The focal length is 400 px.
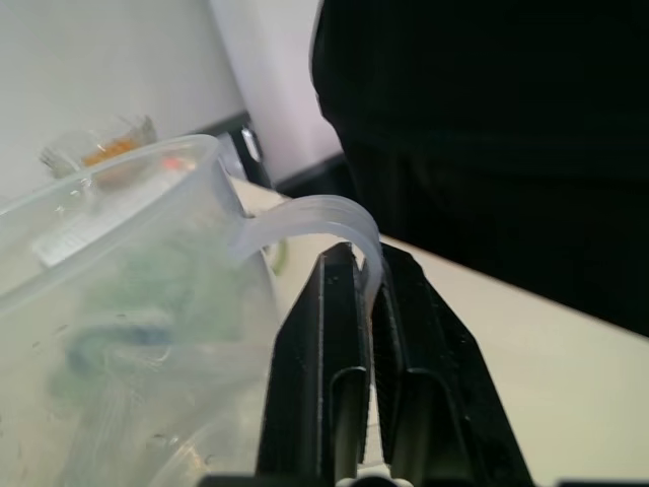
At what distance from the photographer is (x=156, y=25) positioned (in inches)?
30.47

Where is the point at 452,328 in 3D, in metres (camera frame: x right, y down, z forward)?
(0.023, 0.014, 0.067)

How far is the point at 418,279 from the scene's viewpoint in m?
0.07

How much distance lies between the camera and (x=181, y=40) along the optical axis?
0.80 m

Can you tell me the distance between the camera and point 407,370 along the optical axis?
0.198 ft

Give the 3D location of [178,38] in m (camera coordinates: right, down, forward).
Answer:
(-0.282, -0.415, 0.796)

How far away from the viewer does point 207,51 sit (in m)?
0.83

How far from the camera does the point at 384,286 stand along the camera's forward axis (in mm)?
74

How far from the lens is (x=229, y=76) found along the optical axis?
0.86 m

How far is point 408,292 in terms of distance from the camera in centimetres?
7.2

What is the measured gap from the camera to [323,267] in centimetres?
7.8

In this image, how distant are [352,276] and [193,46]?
2.905 feet

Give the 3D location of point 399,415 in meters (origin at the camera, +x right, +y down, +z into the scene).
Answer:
(0.013, 0.028, 0.064)
